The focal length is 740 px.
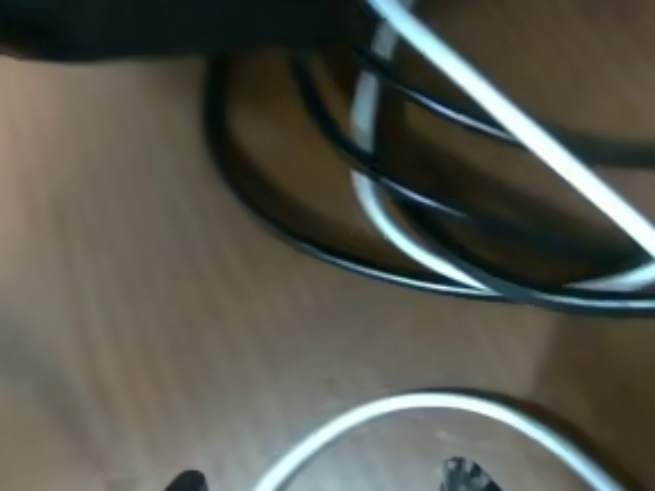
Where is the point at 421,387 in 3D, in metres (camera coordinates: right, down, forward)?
(0.020, 0.030, 0.156)

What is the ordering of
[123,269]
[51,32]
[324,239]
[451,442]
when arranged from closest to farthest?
[51,32] < [451,442] < [324,239] < [123,269]

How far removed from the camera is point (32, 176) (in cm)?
21.2

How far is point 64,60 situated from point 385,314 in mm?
88

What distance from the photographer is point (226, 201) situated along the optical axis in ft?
0.606

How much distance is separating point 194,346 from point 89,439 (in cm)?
3.8

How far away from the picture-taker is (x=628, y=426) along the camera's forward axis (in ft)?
0.457

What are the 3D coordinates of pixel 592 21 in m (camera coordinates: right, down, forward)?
(0.056, -0.047, 0.160)

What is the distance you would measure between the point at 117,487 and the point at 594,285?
0.398 ft

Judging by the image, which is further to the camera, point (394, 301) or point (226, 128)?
point (226, 128)

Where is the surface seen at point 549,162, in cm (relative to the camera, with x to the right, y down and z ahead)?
(4.5, -1.7, 15.1)

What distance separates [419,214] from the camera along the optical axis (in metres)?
0.164

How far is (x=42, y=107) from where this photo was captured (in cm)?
21.7

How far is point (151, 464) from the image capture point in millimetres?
177

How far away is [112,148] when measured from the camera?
7.98 inches

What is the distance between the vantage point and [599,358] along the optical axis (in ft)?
0.473

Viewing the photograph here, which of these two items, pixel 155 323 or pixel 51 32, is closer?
pixel 51 32

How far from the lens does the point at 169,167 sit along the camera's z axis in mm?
194

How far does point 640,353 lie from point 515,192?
1.62 inches

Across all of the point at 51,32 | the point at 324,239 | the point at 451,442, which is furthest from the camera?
the point at 324,239

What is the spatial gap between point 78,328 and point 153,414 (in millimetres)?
34

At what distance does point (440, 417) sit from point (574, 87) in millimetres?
75
